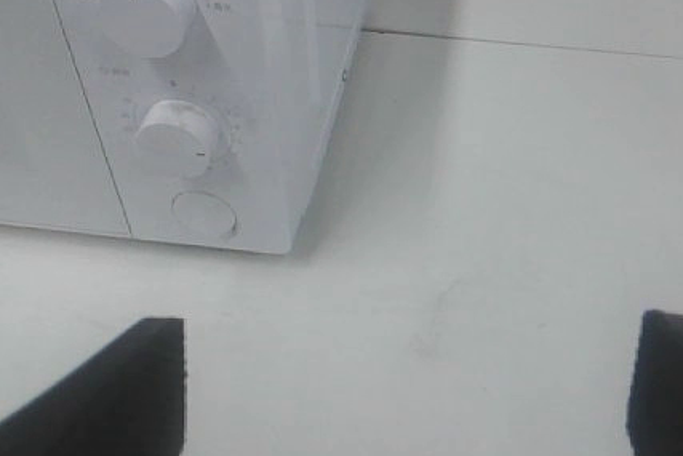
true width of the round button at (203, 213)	1.4 inches
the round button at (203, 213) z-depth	16.9 inches
